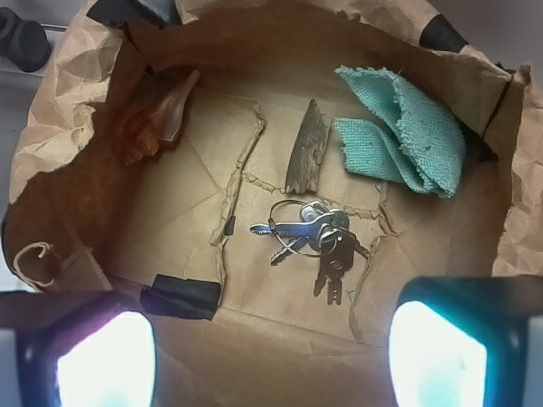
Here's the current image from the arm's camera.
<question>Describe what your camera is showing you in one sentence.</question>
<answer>I'm looking down into an open, crumpled brown paper bag that holds a bunch of keys, a folded cloth, a shell, a piece of wood or bark and some black tape, with my two glowing gripper fingers at the bottom of the view.</answer>
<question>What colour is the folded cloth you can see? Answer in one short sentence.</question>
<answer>The cloth is teal.</answer>
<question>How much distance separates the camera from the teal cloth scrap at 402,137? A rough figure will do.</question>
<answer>172 mm.</answer>
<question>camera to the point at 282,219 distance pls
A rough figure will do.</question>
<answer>237 mm.</answer>
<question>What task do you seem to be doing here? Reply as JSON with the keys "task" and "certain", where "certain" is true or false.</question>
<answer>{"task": "reaching into a container of assorted items, possibly to pick one up", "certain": false}</answer>
